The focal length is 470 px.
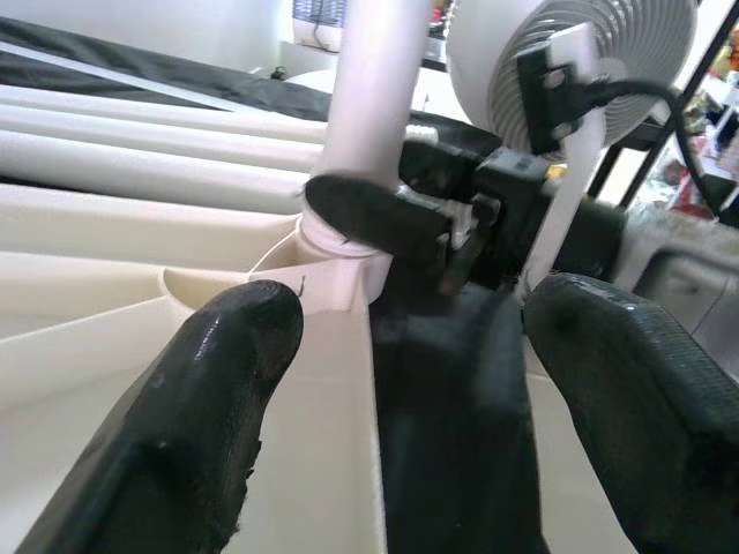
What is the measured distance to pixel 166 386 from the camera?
61 mm

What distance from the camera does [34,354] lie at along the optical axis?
0.163 meters

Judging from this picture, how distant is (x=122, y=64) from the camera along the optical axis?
0.633 m

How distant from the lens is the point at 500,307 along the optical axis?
29.2cm

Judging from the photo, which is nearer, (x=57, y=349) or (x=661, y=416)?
(x=661, y=416)

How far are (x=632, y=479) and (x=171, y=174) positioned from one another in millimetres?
289

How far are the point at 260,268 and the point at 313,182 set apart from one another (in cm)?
4.8

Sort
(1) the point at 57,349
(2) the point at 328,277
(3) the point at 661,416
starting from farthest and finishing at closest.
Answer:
(2) the point at 328,277
(1) the point at 57,349
(3) the point at 661,416

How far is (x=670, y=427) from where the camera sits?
0.061m

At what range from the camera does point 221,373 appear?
0.066 metres

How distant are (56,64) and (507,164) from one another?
650mm

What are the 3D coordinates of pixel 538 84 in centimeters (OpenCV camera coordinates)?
(6.2, -7.3, 18.0)

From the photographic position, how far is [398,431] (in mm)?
205

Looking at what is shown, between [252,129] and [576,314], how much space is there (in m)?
0.321

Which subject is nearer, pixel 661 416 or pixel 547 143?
pixel 661 416

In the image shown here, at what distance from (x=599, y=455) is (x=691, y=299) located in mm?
142

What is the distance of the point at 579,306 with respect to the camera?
0.083 meters

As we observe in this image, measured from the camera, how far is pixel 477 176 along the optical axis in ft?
0.676

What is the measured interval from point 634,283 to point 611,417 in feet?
0.470

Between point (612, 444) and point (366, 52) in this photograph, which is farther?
point (366, 52)

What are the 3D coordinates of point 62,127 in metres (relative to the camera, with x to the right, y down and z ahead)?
(-0.213, -0.101, 0.317)

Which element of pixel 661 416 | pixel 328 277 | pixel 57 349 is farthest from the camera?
pixel 328 277

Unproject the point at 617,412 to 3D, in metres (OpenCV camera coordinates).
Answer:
(0.036, 0.021, 0.071)
